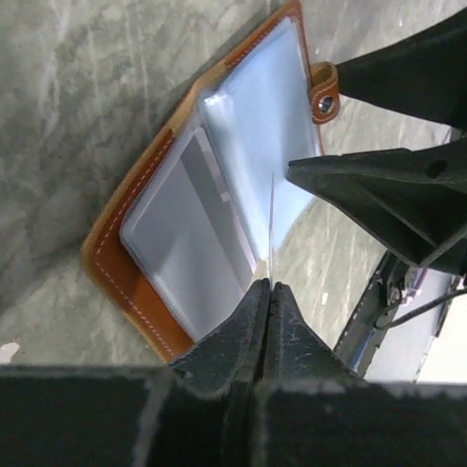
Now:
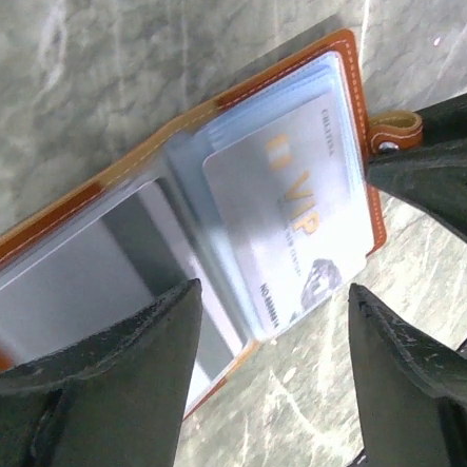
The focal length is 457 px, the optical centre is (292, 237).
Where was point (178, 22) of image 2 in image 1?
[139, 63]
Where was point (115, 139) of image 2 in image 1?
[100, 169]
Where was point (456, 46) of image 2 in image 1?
[330, 53]
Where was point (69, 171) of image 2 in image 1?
[68, 203]
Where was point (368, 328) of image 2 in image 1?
on the gripper
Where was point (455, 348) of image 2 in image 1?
[357, 302]
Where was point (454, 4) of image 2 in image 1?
[325, 20]
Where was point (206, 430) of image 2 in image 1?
hidden
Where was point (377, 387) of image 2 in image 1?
on the gripper
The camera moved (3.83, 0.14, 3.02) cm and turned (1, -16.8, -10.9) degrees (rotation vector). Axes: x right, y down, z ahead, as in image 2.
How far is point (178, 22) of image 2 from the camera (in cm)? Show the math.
In image 1: (139, 63)
Lens distortion: small
With the camera's turn undone = (139, 63) rotated by (-1, 16.8, 10.9) degrees = (311, 67)
Disparity in x = 311 - 178 = 133 px
Pixels from centre = 311 - 292 = 19 px
Depth = (focal length * move right - pixels from centre * move ahead) / disparity = (457 * 3.83 - 19 * 3.02) / 133 = (1750.31 - 57.38) / 133 = 1692.93 / 133 = 12.7 cm
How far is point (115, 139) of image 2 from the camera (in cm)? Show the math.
In image 1: (100, 169)
Lens distortion: small
With the camera's turn undone = (100, 169) rotated by (-1, 16.8, 10.9) degrees = (258, 161)
Disparity in x = 258 - 115 = 143 px
Pixels from centre = 258 - 292 = -34 px
Depth = (focal length * move right - pixels from centre * move ahead) / disparity = (457 * 3.83 - (-34) * 3.02) / 143 = (1750.31 - (-102.68)) / 143 = 1852.99 / 143 = 13.0 cm
